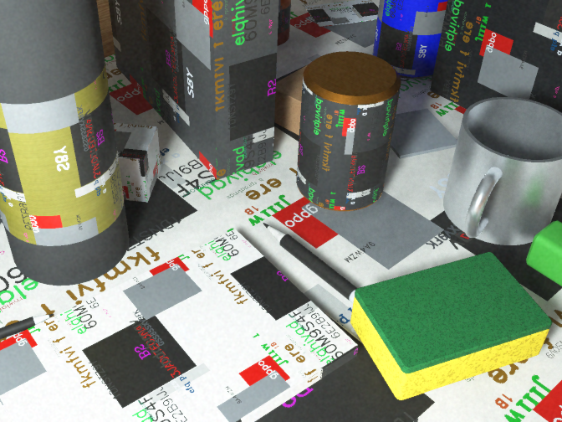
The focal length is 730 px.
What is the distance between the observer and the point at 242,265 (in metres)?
0.534

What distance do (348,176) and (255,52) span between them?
12.0cm

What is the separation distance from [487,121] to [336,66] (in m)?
0.137

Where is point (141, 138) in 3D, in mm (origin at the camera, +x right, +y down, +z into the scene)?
(-113, -59, 591)

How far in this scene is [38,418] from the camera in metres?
0.430

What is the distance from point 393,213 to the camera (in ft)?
1.967

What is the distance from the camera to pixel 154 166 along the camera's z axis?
1.995ft

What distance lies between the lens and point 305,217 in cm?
59.2

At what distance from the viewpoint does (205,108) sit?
1.947 ft

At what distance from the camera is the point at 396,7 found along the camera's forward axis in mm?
715

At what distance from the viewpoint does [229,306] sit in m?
0.503

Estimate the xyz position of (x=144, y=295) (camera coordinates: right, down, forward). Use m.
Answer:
(-0.096, 0.059, 0.507)

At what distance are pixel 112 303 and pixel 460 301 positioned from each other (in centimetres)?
23.5

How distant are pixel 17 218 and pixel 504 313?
1.080 feet

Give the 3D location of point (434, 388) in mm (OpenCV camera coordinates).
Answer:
(98, 113, 468)

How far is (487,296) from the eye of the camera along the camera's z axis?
0.487 m
